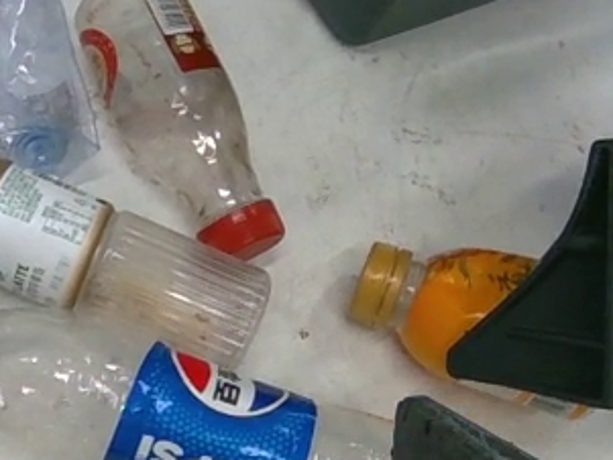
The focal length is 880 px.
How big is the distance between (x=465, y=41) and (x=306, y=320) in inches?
8.61

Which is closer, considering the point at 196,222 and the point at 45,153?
the point at 45,153

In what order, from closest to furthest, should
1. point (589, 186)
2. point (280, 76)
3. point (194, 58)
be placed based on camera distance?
point (589, 186), point (194, 58), point (280, 76)

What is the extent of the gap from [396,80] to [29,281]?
259 mm

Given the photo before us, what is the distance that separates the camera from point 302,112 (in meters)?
0.496

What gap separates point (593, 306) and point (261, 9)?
260mm

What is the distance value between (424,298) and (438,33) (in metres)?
0.202

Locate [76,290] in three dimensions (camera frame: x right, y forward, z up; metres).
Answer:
(-0.097, 0.363, -0.025)

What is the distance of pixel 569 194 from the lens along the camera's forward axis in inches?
21.13

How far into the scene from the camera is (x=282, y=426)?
0.350 meters

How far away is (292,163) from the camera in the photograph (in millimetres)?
479

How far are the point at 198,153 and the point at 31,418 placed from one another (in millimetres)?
148

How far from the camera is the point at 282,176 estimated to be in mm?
473

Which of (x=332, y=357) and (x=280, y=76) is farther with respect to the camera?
(x=280, y=76)

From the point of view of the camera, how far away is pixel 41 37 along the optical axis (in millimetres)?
426

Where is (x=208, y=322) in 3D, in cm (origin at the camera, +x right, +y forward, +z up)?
(-4.2, 37.4, -4.0)

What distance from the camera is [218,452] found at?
34.0cm

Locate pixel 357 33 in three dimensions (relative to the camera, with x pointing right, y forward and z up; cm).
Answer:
(2.6, 51.3, 10.8)

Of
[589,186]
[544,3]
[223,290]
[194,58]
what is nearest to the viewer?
[589,186]

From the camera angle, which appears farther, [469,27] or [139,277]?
[469,27]

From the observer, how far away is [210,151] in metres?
0.419

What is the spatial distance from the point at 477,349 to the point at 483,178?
0.153 meters

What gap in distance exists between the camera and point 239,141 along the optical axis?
0.428m
